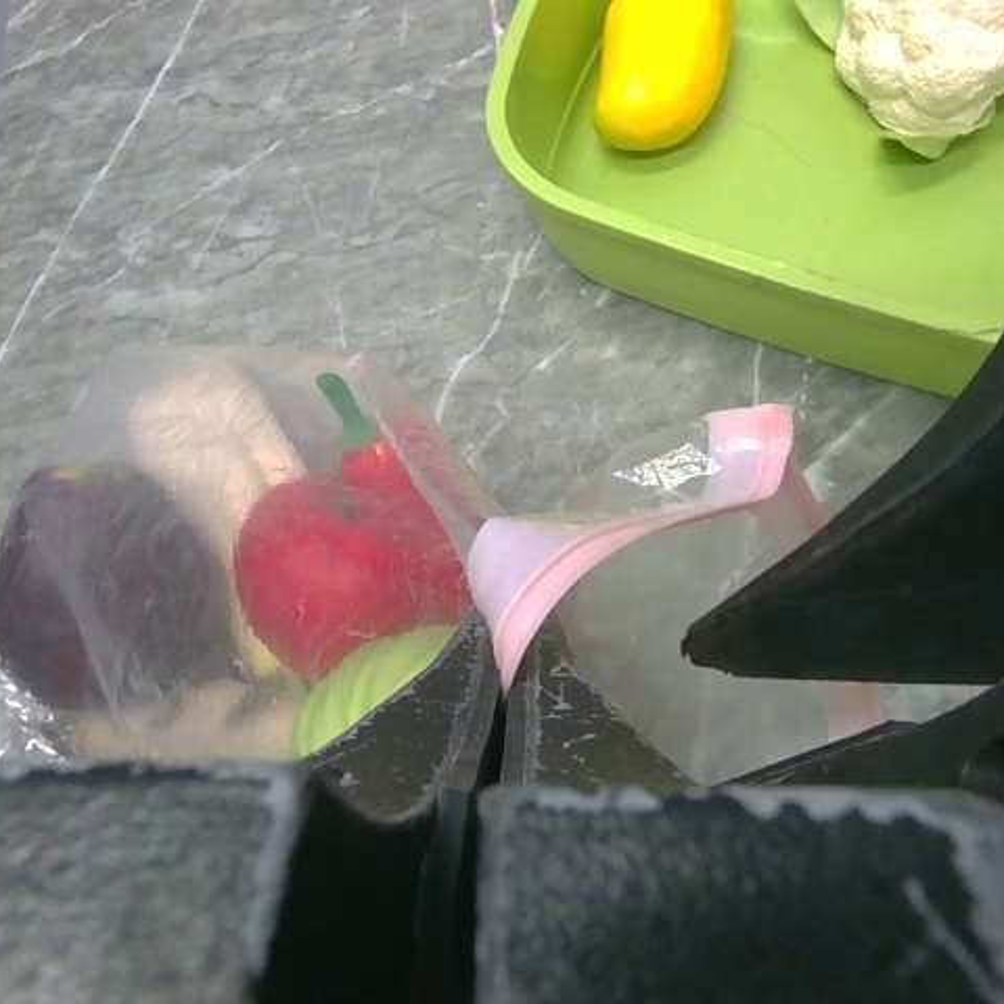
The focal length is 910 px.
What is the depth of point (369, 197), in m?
0.461
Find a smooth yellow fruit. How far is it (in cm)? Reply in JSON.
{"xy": [655, 42], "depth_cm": 43.1}
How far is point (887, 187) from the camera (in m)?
0.452
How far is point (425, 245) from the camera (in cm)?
44.9
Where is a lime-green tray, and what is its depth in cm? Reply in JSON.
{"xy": [846, 249], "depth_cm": 43.9}
